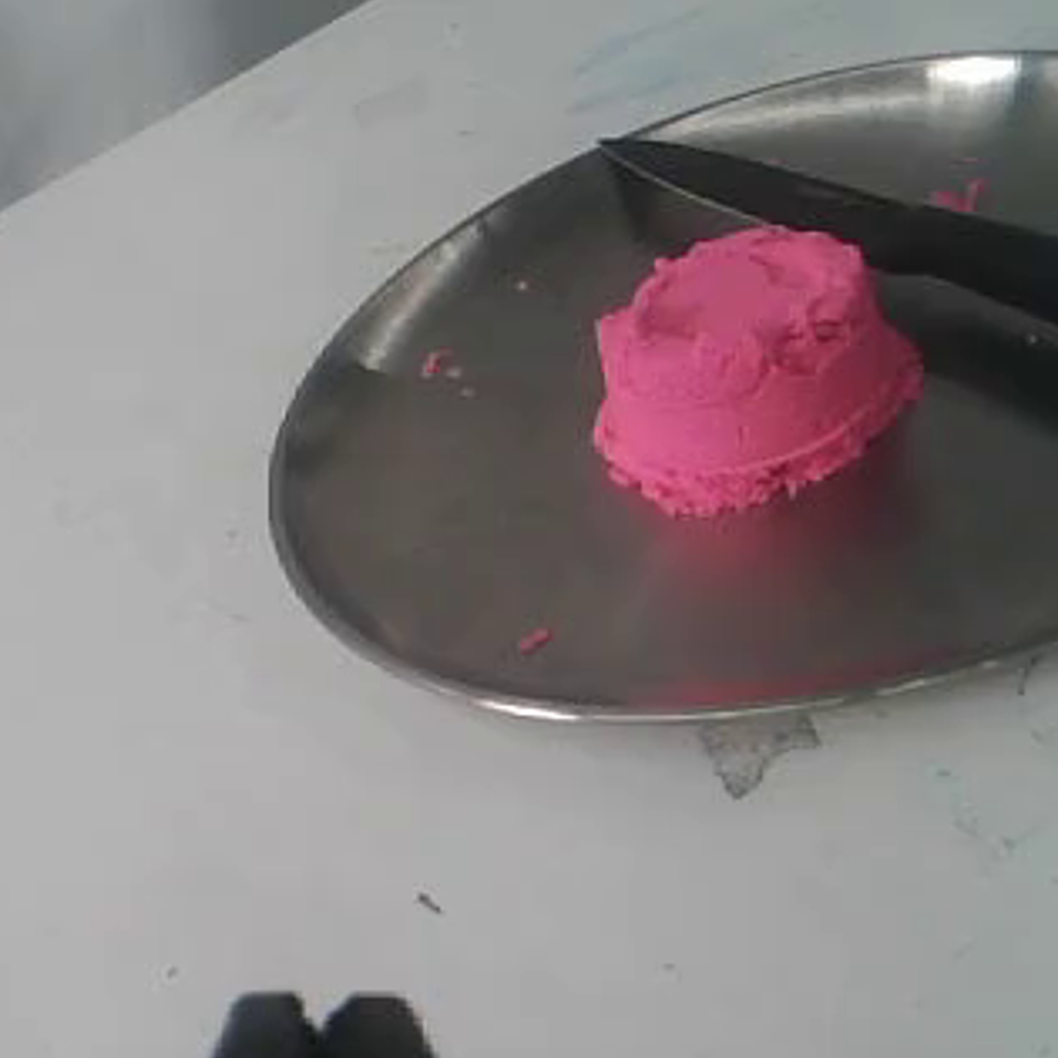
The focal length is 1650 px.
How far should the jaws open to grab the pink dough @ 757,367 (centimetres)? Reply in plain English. Close to 7.0 centimeters.
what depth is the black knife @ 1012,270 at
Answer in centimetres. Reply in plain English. Roughly 36.8 centimeters from the viewpoint.
